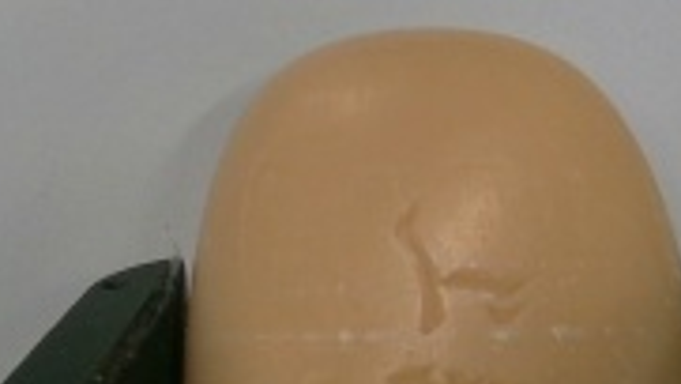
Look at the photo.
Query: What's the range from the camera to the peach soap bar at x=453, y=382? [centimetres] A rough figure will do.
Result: Around 7 cm.
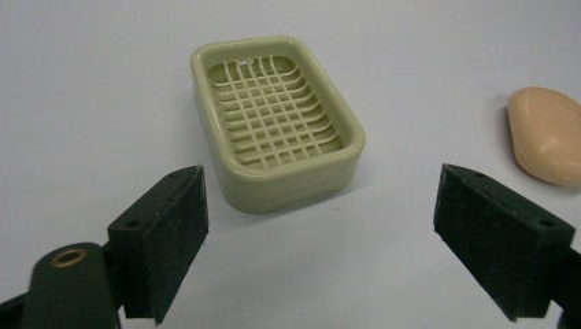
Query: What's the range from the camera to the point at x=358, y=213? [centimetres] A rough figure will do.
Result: Around 18 cm.
